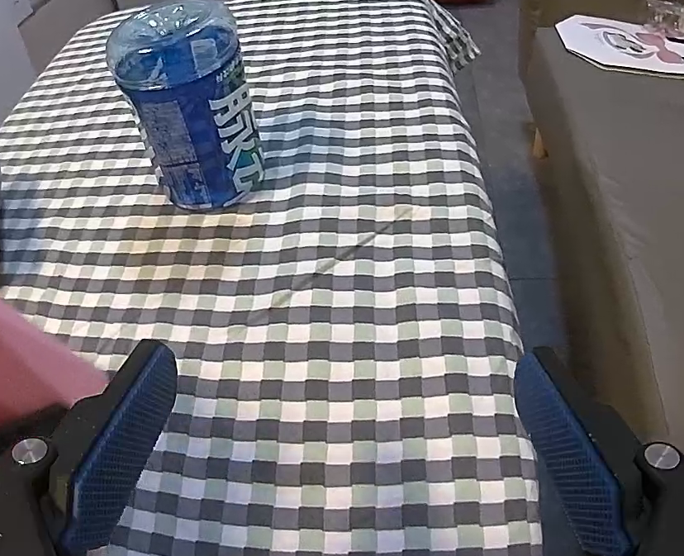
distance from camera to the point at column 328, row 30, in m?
0.421

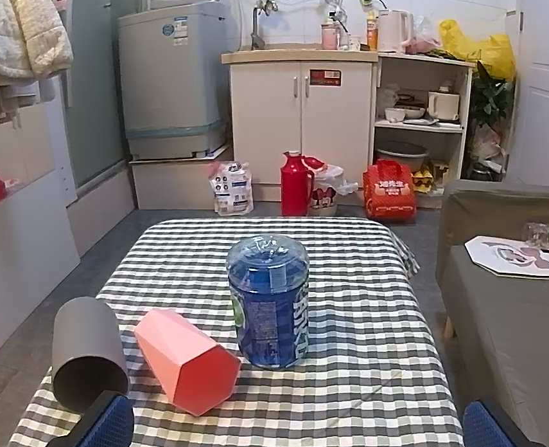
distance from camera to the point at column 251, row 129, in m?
2.002

